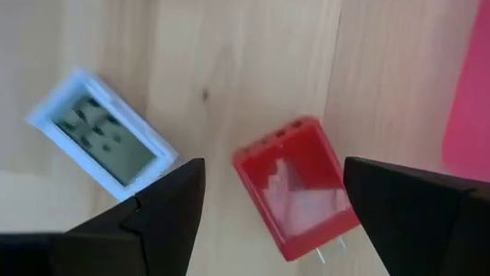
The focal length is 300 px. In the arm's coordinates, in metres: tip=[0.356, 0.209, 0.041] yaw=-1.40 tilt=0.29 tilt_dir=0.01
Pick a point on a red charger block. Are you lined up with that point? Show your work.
Red charger block: at (287, 167)
Going straight down, the gripper lands at: (269, 152)
Gap right in the image ~ 0.010 m
Gap up in the image ~ -0.008 m
Image right, in the arm's axes = (cos(yaw), sin(yaw)) = (cos(-1.40), sin(-1.40)) = (0.170, -0.985)
Image up, in the arm's axes = (-sin(yaw), cos(yaw)) = (0.985, 0.170)
Move = gap right * image right + gap up * image up = 0.010 * (0.170, -0.985) + (-0.008) * (0.985, 0.170) = (-0.006, -0.011) m
Goal = tip + move = (0.356, 0.209) + (-0.006, -0.011) = (0.350, 0.198) m
Distance to move = sqrt((-0.006)**2 + (-0.011)**2) = 0.013 m
Lined up (within 0.02 m)? 0.013 < 0.02, so yes
